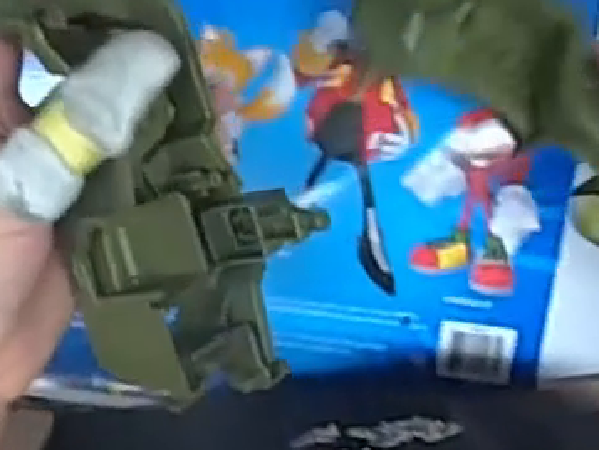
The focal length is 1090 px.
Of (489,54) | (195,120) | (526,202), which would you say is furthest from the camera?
(526,202)

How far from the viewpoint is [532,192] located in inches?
19.46

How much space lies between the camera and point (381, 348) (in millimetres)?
513

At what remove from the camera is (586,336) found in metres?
0.525

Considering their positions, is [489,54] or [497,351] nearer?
[489,54]

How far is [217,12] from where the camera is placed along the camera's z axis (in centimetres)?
49.2

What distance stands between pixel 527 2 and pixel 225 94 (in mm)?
142

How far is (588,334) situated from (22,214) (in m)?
0.312

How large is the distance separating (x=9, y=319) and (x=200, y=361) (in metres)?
0.064

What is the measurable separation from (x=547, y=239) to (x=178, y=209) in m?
0.215

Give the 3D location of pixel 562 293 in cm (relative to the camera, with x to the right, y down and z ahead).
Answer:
(12.6, 3.2, 52.7)

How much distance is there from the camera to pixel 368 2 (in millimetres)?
437

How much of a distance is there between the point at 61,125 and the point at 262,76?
0.653 feet

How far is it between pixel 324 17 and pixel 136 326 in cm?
20.7

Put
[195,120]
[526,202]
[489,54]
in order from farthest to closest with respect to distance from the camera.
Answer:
[526,202] → [489,54] → [195,120]

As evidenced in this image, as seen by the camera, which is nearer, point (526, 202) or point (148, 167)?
point (148, 167)

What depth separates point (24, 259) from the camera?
1.023 ft

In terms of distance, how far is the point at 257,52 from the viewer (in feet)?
1.613

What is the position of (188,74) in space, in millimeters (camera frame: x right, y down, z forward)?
(-37, -50, 357)

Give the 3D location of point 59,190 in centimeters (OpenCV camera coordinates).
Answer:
(-6.8, -1.0, 30.8)

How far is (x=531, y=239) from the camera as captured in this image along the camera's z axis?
0.500 meters

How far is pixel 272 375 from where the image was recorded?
1.206 feet

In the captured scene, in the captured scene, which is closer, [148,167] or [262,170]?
[148,167]
